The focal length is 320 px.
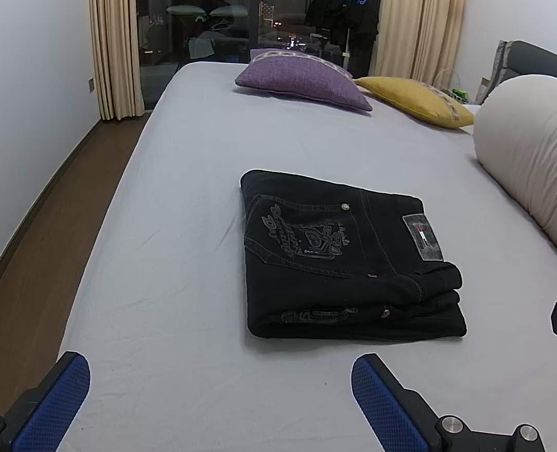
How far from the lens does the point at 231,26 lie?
2740mm

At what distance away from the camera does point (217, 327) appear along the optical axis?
0.27m

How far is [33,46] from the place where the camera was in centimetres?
115.9

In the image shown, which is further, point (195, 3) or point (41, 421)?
point (195, 3)

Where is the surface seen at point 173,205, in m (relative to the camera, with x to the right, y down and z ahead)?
(-0.133, -0.028, 0.402)

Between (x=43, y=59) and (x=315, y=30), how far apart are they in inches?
92.07

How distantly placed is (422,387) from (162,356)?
23.3 cm

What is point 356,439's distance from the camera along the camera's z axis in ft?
0.67

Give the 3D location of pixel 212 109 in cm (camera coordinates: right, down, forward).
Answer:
(-15.3, -29.3, 76.0)

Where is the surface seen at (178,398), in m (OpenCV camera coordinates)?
(-0.072, 0.129, 0.210)

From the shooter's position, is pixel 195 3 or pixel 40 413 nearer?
pixel 40 413

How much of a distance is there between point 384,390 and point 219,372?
17.5 cm

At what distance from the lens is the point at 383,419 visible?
9.0 cm

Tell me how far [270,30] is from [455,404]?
325.3 centimetres

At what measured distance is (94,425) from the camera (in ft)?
0.57

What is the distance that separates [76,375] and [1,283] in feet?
4.94

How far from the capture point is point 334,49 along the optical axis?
2.71m

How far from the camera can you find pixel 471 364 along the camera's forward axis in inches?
10.95

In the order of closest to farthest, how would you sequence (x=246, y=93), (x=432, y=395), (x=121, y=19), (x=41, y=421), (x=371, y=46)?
(x=41, y=421)
(x=432, y=395)
(x=246, y=93)
(x=121, y=19)
(x=371, y=46)

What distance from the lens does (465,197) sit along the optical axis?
2.052 feet

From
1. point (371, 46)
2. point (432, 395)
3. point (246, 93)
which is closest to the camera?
point (432, 395)

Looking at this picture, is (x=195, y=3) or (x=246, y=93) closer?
(x=246, y=93)

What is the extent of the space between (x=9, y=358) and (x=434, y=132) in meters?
1.75
